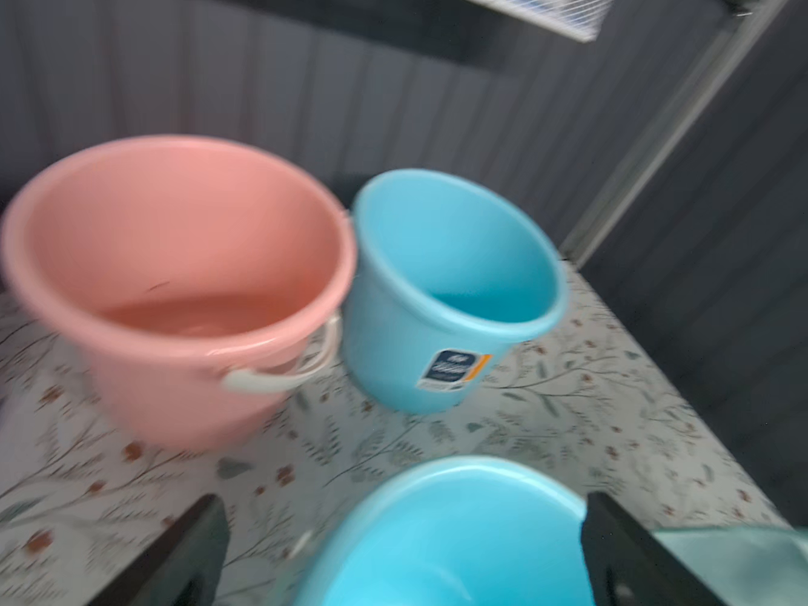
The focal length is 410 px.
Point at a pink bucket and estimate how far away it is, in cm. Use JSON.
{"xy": [178, 246], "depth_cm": 37.7}
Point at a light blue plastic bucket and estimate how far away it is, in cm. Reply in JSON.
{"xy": [460, 286], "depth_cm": 49.8}
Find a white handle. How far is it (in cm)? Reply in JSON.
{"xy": [242, 379], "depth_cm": 23.7}
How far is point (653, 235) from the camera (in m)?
0.718
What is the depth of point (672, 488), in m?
0.503
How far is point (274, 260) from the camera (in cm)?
39.4
